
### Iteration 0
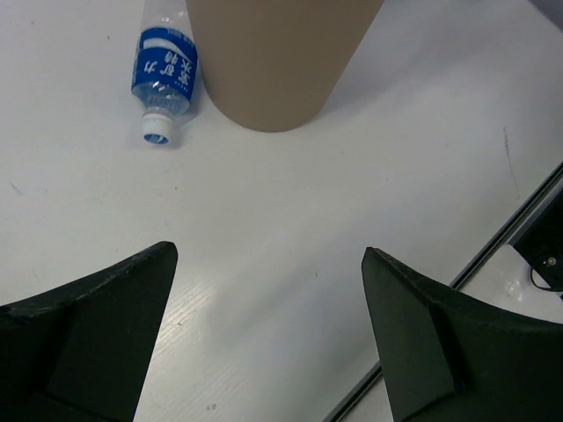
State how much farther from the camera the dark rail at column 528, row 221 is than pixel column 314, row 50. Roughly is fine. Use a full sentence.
Relative to pixel column 314, row 50, the dark rail at column 528, row 221 is further back by 0.15m.
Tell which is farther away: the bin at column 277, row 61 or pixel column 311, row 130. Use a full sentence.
Seen from the camera, of the bin at column 277, row 61 and pixel column 311, row 130 the further one is pixel column 311, row 130.

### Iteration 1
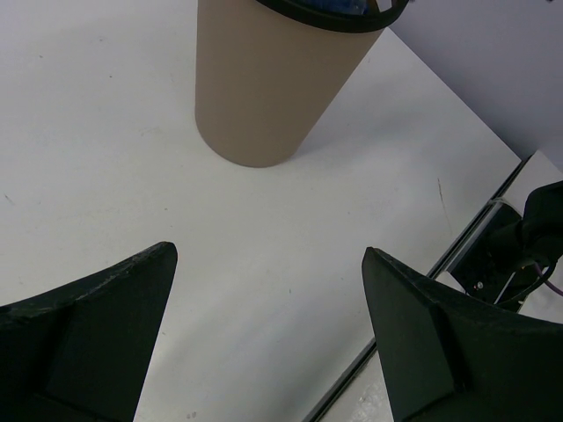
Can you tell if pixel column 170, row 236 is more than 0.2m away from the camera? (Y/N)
Y
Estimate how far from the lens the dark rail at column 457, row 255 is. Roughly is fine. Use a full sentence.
The camera's distance to the dark rail at column 457, row 255 comes out to 0.51m.
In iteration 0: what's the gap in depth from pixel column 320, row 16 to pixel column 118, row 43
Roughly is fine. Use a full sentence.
The range offset of pixel column 118, row 43 beyond pixel column 320, row 16 is 0.18m.
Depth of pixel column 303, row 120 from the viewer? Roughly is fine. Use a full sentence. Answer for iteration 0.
The distance between the lens and pixel column 303, row 120 is 0.40m.
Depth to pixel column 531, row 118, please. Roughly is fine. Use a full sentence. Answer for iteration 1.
In camera coordinates, pixel column 531, row 118 has a depth of 0.66m.
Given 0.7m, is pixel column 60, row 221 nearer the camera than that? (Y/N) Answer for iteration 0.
Y
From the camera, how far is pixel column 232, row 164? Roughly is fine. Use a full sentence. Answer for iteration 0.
Pixel column 232, row 164 is at a depth of 0.39m.
